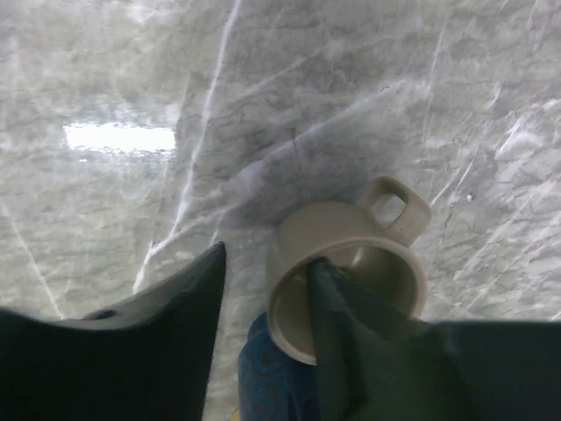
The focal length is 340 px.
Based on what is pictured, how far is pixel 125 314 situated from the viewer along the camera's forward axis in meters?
0.07

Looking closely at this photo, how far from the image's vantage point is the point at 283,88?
0.478ft

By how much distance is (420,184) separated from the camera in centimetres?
17.9

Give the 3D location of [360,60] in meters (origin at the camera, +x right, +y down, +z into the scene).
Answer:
(0.034, -0.064, 0.144)

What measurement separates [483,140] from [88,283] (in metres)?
0.22

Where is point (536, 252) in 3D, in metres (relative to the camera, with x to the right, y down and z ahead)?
(0.165, 0.025, 0.217)

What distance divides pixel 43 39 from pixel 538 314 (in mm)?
335

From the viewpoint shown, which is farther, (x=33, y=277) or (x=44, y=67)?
(x=33, y=277)

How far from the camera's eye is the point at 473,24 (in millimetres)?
143

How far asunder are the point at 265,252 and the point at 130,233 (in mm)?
69

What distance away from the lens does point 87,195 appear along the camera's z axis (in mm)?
157

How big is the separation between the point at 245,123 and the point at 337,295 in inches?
3.54

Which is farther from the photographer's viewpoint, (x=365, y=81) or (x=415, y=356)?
(x=365, y=81)

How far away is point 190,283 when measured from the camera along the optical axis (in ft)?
0.33

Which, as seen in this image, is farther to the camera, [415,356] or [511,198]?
[511,198]

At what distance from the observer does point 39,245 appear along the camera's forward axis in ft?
0.54

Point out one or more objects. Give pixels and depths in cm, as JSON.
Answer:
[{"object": "navy mug", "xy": [267, 376], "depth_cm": 16.7}, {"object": "olive-grey mug", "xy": [351, 263], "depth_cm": 17.8}]

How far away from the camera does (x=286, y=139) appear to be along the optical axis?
157 millimetres
